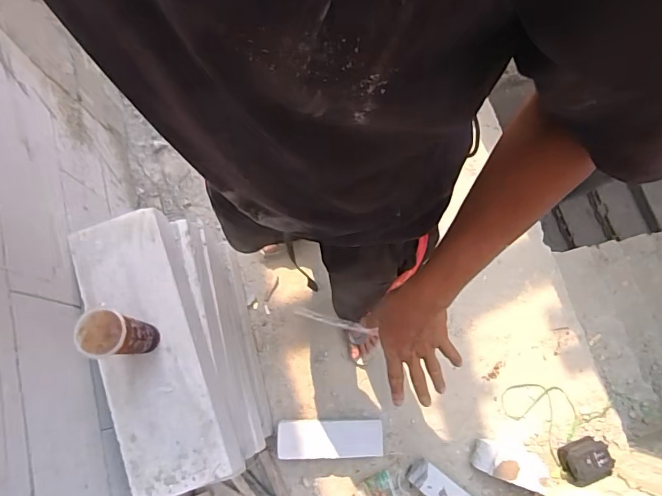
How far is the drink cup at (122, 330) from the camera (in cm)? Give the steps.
Edge pixels: (74, 340), (159, 332)
Real span ~ 16.2 cm
Span in the image = sqrt((159 - 74)**2 + (340 - 332)**2) = 85 px
Focal length ~ 420 px
Depth = focal length * real span / span in the image = 420 * 16.2 / 85 = 80.0 cm
